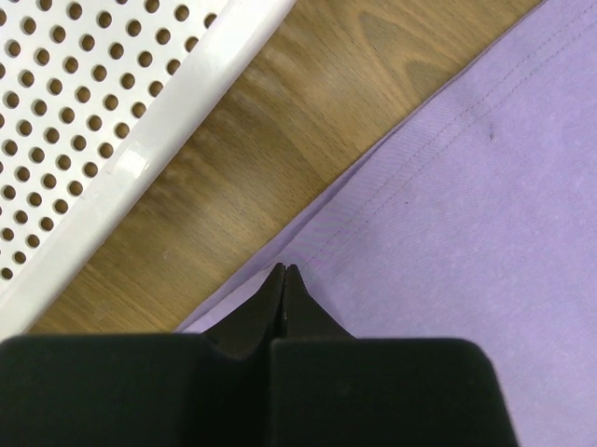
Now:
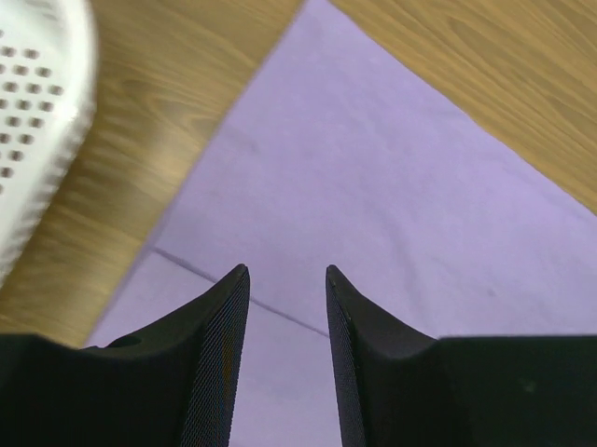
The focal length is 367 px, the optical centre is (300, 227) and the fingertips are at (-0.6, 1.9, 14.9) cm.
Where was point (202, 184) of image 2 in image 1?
[389, 168]
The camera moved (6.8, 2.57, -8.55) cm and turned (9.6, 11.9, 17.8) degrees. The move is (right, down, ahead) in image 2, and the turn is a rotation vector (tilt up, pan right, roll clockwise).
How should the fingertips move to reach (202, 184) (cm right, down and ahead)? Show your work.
Same point in image 1: (389, 168)
Lens distortion: small
With the camera's turn undone = (389, 168) rotated by (-9.6, -11.9, -17.8) degrees = (299, 218)
Disparity in x = 299 − 202 = 97 px
Pixels from centre = 299 − 300 = -1 px
Depth = (focal length × move right − pixels from centre × move ahead) / disparity = (367 × 6.8 − (-1) × (-8.55)) / 97 = (2495.6 − 8.55) / 97 = 2487.05 / 97 = 25.6 cm
Right of the camera = (x − centre x) × depth / focal length = (202 − 300) × 25.6 / 367 = -6.8 cm
Down from the camera = (y − centre y) × depth / focal length = (184 − 227) × 25.6 / 367 = -3.0 cm
From the fingertips = (right, down, depth) − fingertips = (-6.8, -3.0, 25.6) − (-0.6, 1.9, 14.9) = (-6.2, -4.9, 10.7) cm
Is that point where the fingertips would close? no
